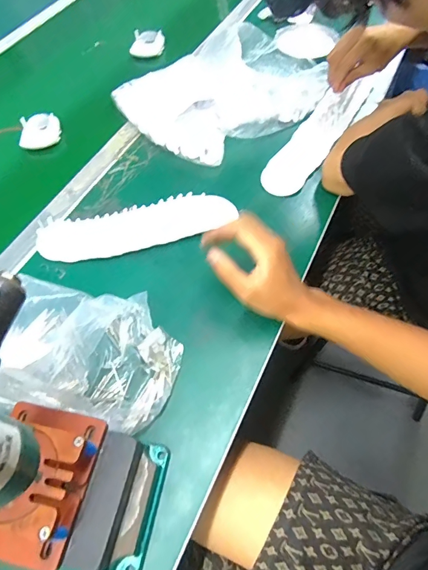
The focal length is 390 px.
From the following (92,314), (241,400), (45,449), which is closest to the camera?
(45,449)

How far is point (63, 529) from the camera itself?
293 mm

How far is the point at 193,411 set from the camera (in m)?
0.417

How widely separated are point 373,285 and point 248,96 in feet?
1.287

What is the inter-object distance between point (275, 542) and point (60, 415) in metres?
0.278

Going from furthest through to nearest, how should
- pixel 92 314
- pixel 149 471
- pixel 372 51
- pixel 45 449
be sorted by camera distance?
pixel 372 51 > pixel 92 314 > pixel 149 471 > pixel 45 449

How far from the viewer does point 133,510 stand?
33.9cm

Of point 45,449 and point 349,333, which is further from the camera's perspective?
point 349,333

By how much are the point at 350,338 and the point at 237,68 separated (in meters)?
0.470

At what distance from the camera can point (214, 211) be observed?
0.537 m

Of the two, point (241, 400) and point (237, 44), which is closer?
point (241, 400)

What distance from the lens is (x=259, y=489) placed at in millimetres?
456

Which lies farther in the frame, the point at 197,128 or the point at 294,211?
the point at 197,128

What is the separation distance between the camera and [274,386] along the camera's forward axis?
1.185 metres

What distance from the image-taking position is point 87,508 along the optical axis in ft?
1.038

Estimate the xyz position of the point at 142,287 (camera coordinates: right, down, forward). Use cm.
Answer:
(-9.1, 0.3, 50.0)

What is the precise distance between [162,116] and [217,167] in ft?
0.453

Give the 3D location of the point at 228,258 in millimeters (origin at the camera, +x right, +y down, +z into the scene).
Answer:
(15, -28, 404)

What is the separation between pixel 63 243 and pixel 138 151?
0.207m

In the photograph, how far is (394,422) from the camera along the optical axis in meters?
1.088

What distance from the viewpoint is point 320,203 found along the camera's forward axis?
0.574 m

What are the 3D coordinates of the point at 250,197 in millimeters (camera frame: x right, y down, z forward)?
(54, -129, 576)

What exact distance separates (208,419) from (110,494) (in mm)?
121
